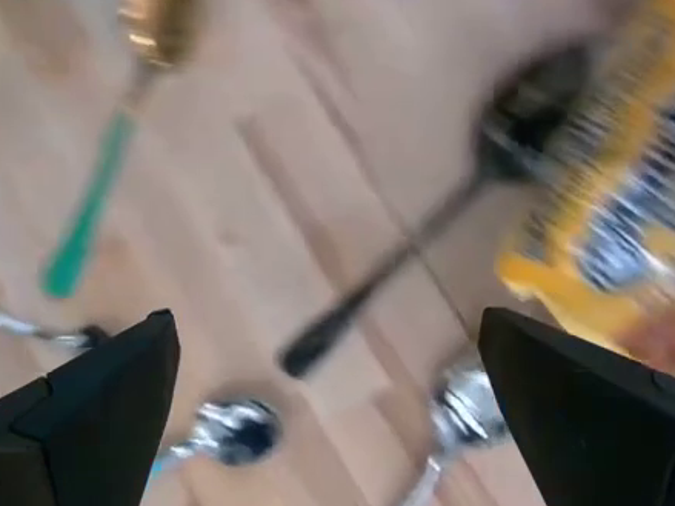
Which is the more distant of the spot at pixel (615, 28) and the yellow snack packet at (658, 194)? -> the spot at pixel (615, 28)
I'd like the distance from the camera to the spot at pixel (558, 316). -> 18.6 centimetres
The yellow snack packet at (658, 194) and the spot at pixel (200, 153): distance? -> 20.0 centimetres
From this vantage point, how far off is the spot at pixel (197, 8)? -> 25.0 centimetres
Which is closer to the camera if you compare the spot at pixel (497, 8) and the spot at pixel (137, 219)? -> the spot at pixel (497, 8)
